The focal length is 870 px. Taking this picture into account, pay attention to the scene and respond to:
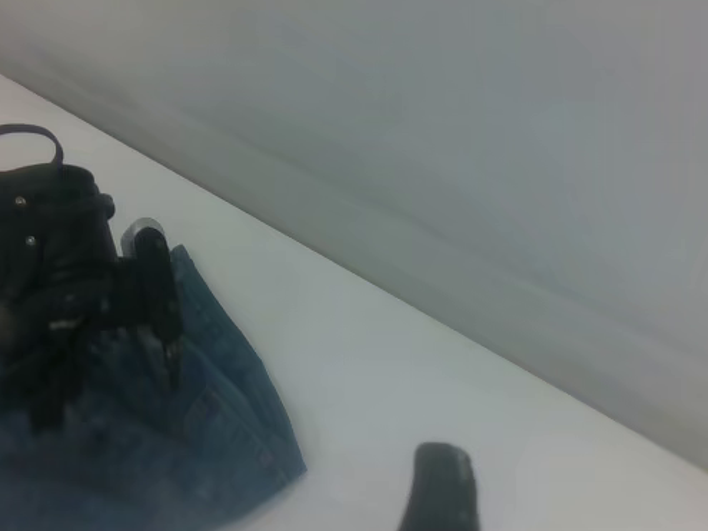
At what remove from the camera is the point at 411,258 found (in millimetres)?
869

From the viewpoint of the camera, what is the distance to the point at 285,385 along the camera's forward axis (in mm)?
761

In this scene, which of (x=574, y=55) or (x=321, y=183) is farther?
(x=321, y=183)

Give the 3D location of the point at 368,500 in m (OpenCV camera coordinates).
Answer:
(0.011, 0.187, 0.694)

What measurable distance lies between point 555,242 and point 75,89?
0.584 m

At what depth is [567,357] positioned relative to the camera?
0.810 meters

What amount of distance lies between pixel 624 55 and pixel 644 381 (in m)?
0.326

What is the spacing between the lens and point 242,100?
84.7cm

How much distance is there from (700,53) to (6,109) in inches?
28.35

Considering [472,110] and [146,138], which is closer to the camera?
[472,110]

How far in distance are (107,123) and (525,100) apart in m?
0.549

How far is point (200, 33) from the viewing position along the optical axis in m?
0.813

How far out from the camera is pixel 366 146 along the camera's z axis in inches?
31.06

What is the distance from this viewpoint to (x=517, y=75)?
0.643 m

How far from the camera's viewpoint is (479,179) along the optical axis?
739mm

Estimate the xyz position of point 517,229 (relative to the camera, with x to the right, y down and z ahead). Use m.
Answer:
(0.142, -0.031, 0.756)

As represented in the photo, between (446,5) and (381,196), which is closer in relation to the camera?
(446,5)

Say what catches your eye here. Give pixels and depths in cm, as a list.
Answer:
- pants (95,491): 66.6 cm
